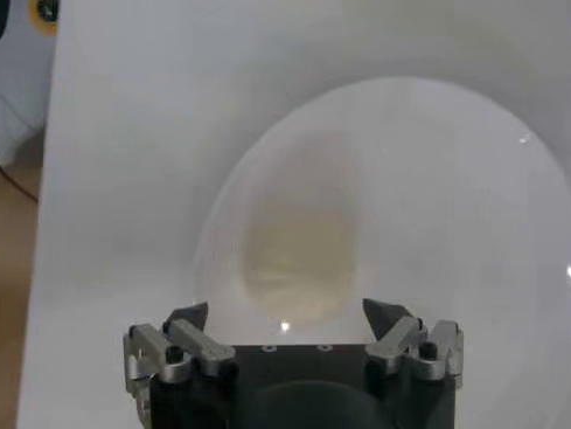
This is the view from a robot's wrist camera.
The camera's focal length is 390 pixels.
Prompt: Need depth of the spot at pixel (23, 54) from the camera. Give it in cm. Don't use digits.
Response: Seventy centimetres.

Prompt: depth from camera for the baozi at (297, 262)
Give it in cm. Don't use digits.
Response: Twenty-eight centimetres.

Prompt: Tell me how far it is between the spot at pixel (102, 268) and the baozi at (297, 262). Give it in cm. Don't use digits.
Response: Thirteen centimetres.

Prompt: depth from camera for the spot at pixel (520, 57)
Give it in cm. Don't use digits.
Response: Thirty-two centimetres.

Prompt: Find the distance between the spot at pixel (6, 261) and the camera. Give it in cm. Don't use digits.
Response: Eighty-five centimetres.

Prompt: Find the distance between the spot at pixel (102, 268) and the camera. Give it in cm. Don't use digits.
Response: Twenty-six centimetres.

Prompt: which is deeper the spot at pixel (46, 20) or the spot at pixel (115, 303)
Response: The spot at pixel (46, 20).

